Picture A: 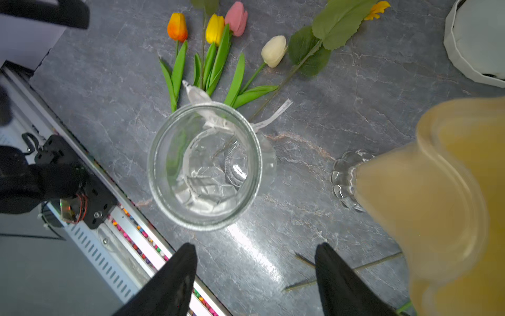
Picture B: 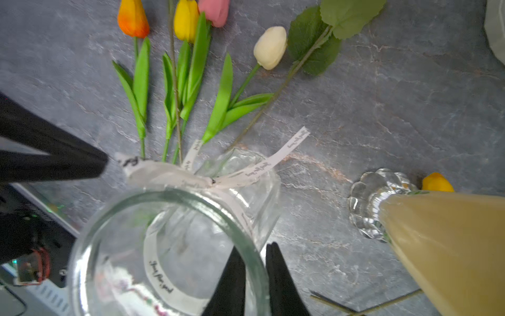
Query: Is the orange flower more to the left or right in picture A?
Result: Left.
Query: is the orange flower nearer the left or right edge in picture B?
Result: Left.
